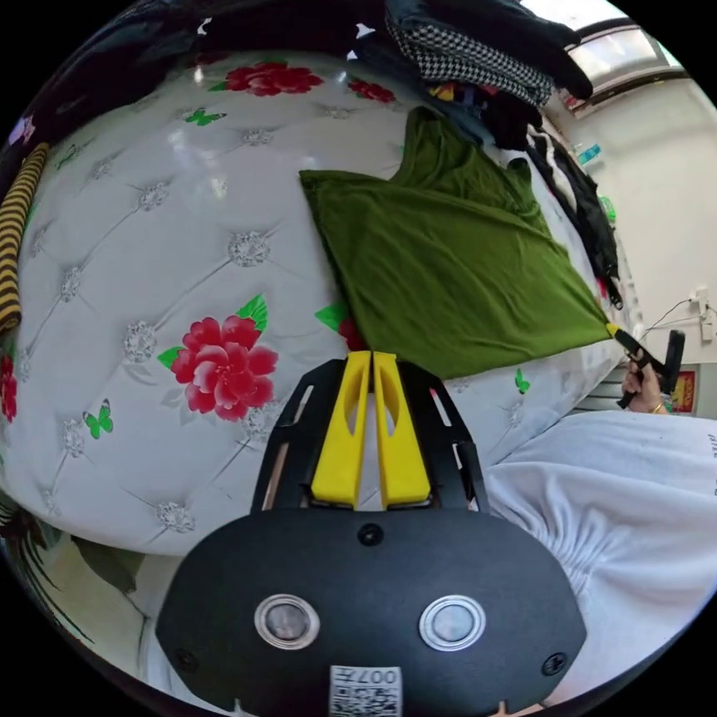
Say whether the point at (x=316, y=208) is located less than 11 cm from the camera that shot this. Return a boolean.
false
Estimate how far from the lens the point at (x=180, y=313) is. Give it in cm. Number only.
15.2
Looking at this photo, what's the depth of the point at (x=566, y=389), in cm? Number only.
32.9
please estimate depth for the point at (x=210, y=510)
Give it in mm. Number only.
144
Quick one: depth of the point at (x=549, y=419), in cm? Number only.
29.7
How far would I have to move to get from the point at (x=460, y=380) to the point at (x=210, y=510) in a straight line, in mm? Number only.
266
